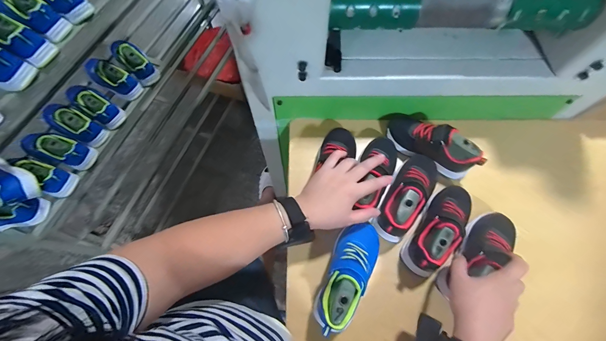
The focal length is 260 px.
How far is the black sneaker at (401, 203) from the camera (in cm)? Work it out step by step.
Edges: (428, 158), (383, 238)
Actual size across the view ~ 16.9 cm
Size in the image = sqrt((428 - 383)**2 + (238 - 158)**2) = 92 px
Distance = focal length * actual size / size in the image = 260 * 16.9 / 92 = 47.8 cm
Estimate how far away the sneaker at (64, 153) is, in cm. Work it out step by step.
Edges: (22, 139), (96, 160)
Actual size across the view ~ 20.0 cm
Size in the image = sqrt((96 - 22)**2 + (160 - 139)**2) = 77 px
Distance = focal length * actual size / size in the image = 260 * 20.0 / 77 = 67.5 cm
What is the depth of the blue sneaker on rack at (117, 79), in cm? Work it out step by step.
Edges: (86, 63), (141, 94)
Actual size across the view ~ 18.5 cm
Size in the image = sqrt((141 - 86)**2 + (94 - 63)**2) = 63 px
Distance = focal length * actual size / size in the image = 260 * 18.5 / 63 = 76.3 cm
